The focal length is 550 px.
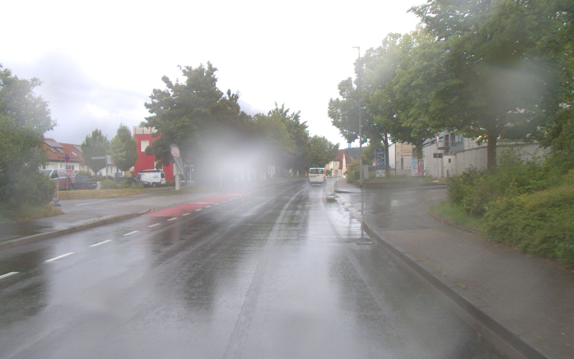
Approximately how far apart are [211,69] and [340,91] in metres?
10.3

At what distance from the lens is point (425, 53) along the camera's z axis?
15221 millimetres

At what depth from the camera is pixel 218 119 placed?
141 feet

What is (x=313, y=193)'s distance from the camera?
57293 millimetres

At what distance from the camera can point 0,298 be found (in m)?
15.4

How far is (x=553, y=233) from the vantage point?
8.40 m

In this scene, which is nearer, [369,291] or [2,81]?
[369,291]

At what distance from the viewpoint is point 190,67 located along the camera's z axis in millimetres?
43219

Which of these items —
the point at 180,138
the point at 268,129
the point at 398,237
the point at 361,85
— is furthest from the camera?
the point at 268,129

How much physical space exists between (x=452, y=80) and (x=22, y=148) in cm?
1224

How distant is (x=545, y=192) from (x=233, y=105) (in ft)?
124

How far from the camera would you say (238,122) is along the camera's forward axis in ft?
142

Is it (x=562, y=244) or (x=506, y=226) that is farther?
(x=506, y=226)

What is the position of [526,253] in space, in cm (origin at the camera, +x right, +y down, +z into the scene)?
(398, 117, 908)

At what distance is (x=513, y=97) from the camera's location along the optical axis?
52.5 feet

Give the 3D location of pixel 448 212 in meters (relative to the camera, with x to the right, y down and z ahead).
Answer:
(4.33, 0.86, 14.69)

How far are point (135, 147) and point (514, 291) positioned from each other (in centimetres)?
6658

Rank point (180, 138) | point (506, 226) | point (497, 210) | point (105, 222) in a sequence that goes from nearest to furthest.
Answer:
point (506, 226) < point (497, 210) < point (105, 222) < point (180, 138)

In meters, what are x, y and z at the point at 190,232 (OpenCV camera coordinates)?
(-7.15, 3.76, 41.02)

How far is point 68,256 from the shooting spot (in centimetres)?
1035

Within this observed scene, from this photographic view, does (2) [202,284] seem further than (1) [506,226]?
No

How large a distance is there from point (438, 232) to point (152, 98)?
116ft

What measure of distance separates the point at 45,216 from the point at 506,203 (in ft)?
43.4
